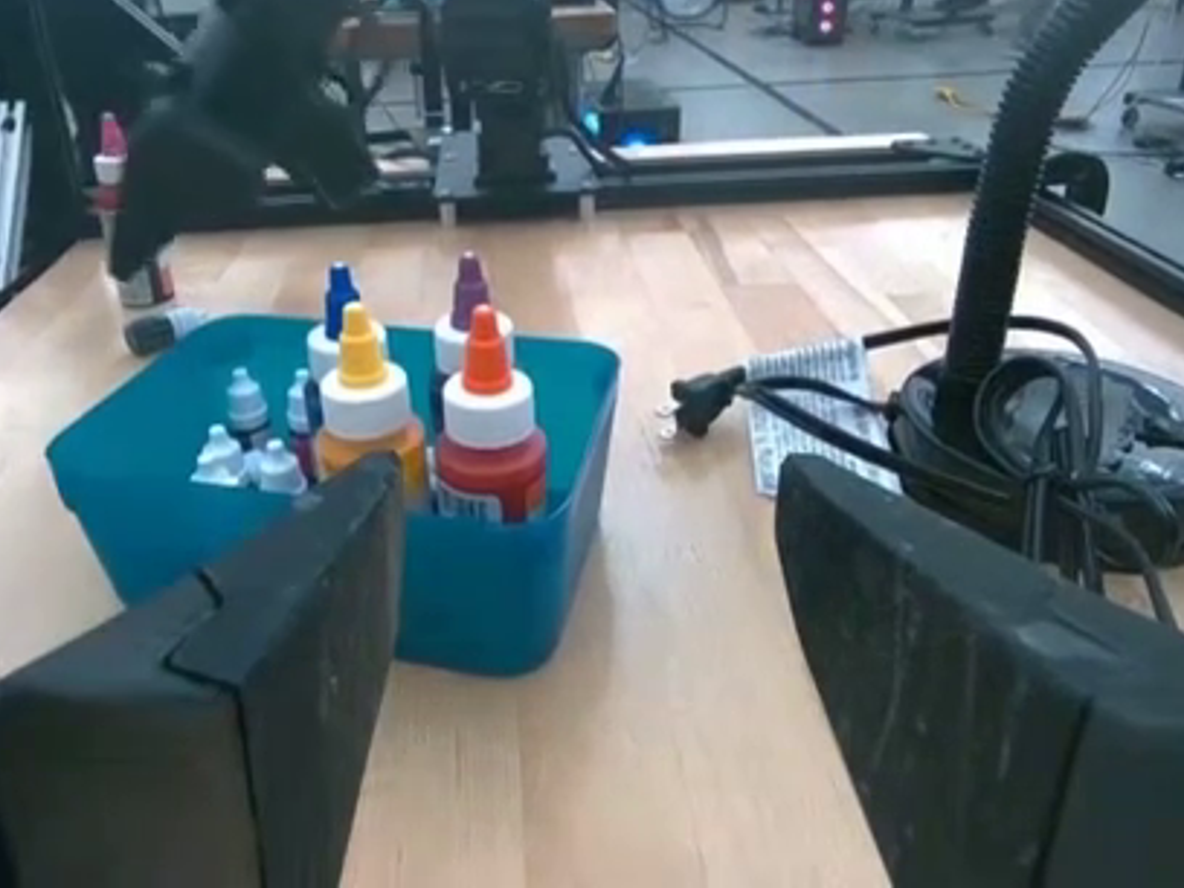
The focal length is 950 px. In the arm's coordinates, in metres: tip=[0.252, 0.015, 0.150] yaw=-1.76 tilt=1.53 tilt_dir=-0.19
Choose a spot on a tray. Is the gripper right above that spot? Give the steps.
Tray: pixel (494, 596)
Where the gripper would land: below the image
Offset right in the image ≈ -0.019 m
Offset up in the image ≈ 0.140 m
Image right, in the arm's axes = (cos(yaw), sin(yaw)) = (cos(-1.76), sin(-1.76)) = (-0.188, -0.982)
Image up, in the arm's axes = (-sin(yaw), cos(yaw)) = (0.982, -0.188)
Move = offset right × image right + offset up × image up = -0.019 × (-0.188, -0.982) + 0.140 × (0.982, -0.188) = (0.141, -0.008) m
Target = tip + move = (0.252, 0.015) + (0.141, -0.008) = (0.393, 0.007) m
Distance to move = √(0.141² + (-0.008)²) = 0.141 m
Lined up (within 0.02 m)? 0.141 ≥ 0.02, so no
